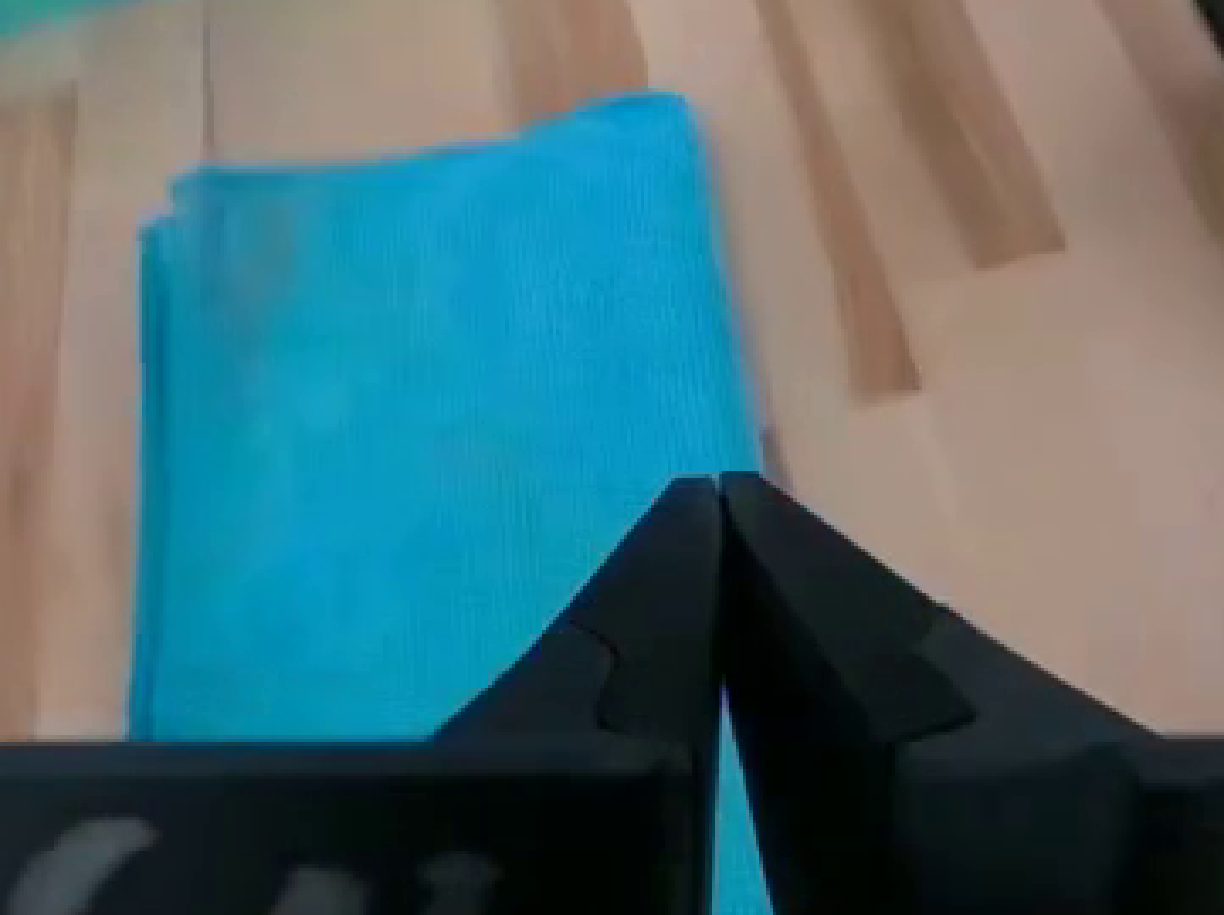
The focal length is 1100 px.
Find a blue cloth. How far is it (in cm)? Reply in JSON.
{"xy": [442, 343], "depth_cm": 28.3}
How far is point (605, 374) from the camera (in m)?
0.27
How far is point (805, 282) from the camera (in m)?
0.28
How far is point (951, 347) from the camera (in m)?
0.27
